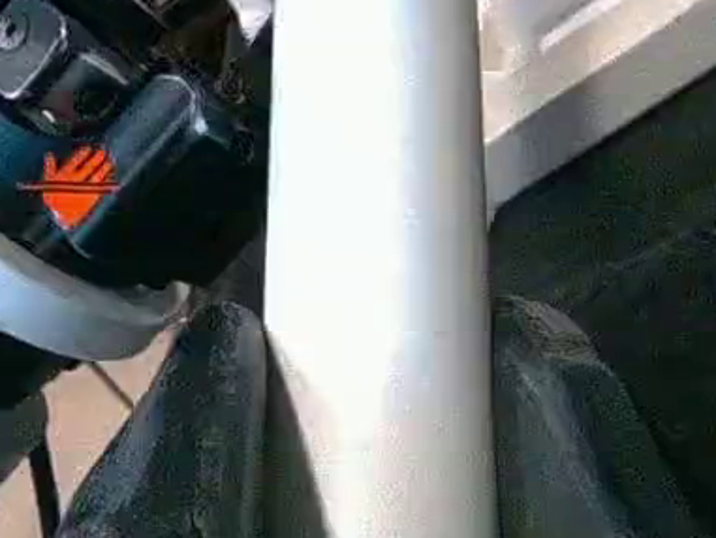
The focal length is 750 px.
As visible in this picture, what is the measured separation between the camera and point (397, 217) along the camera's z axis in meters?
0.092

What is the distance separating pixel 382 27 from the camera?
0.329ft

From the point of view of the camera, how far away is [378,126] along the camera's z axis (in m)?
0.096

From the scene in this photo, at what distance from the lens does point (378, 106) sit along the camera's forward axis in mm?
97

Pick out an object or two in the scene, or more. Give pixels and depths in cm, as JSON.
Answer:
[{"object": "tube", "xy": [380, 290], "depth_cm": 8.9}]

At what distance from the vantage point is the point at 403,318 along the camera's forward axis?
88 millimetres
